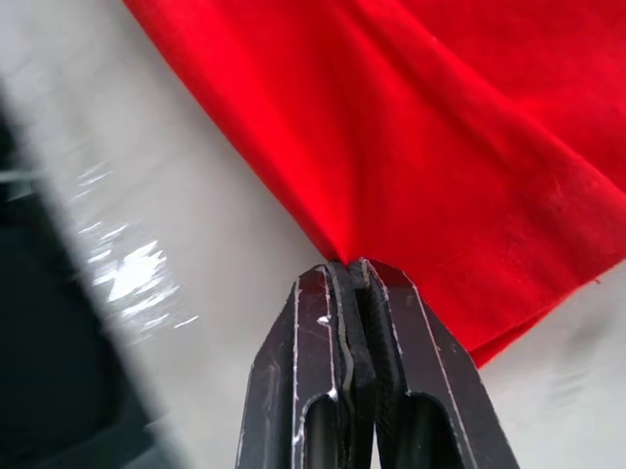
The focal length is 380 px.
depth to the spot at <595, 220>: 0.085 meters
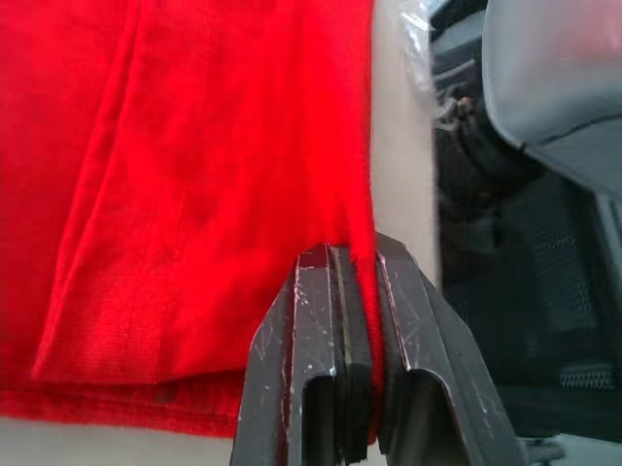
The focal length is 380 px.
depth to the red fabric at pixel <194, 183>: 0.104 meters
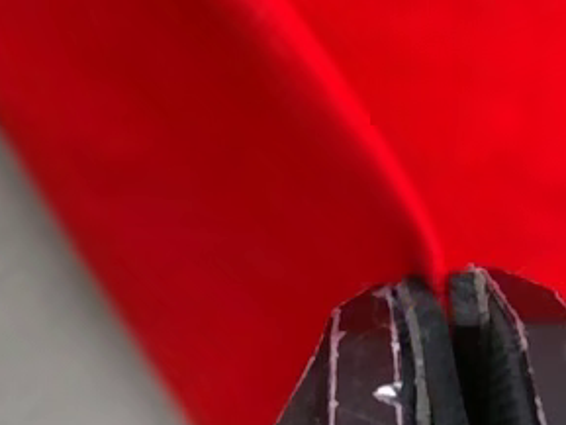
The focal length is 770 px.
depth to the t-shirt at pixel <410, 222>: 0.112 meters
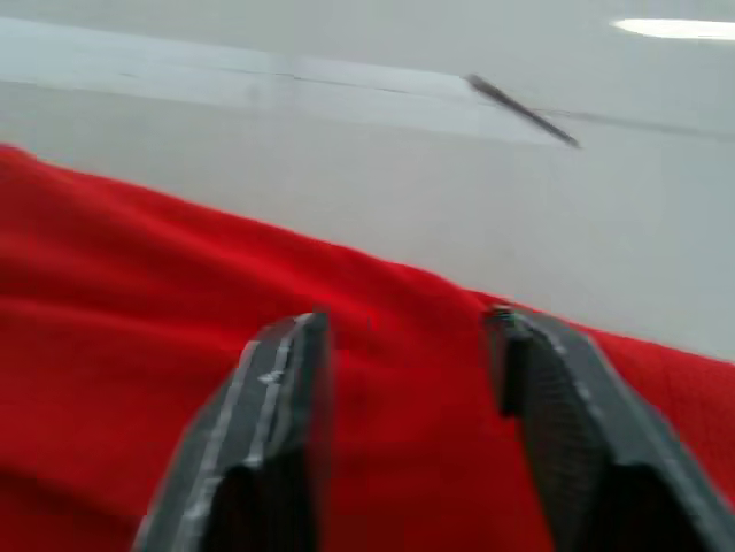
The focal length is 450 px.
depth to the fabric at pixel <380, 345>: 0.117 meters
